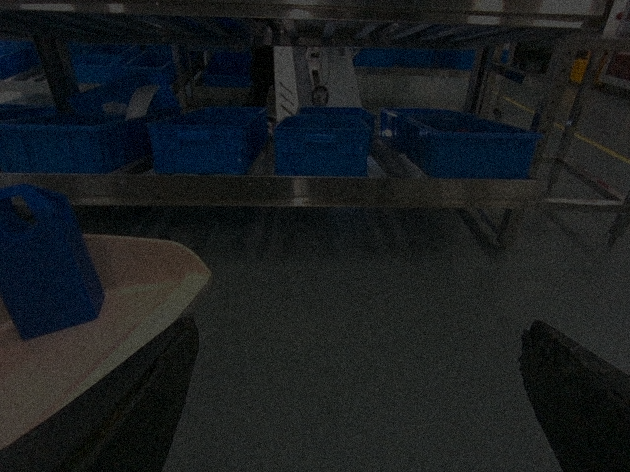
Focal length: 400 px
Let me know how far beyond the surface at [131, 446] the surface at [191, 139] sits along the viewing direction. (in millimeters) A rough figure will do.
1280 millimetres.
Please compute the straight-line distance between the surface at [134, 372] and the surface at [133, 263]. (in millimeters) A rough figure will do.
242 millimetres.
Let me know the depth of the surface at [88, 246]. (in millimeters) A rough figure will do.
288 millimetres.
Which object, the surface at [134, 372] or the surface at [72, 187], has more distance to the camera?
The surface at [72, 187].
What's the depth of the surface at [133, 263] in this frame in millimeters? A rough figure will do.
295 millimetres.
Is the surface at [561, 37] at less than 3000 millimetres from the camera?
Yes.
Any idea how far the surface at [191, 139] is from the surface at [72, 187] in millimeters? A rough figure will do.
440 millimetres.
